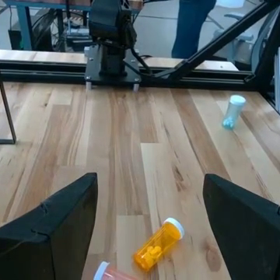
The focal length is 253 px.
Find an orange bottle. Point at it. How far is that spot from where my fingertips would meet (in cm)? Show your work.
Where the fingertips would meet: pixel (155, 186), depth ≈ 11.0 cm
Orange bottle: pixel (158, 242), depth ≈ 28.4 cm
Ahead = object depth − fingertip depth = 28.4 − 11.0 = 17.4 cm
Right of the fingertips ≈ 1.9 cm
Down from the fingertips ≈ 9.5 cm
Distance = √(ahead² + right² + down²) = √(17.4² + 1.9² + 9.5²) = 19.9 cm
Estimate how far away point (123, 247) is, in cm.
29.0
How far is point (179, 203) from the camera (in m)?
0.345
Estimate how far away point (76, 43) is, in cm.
244.6
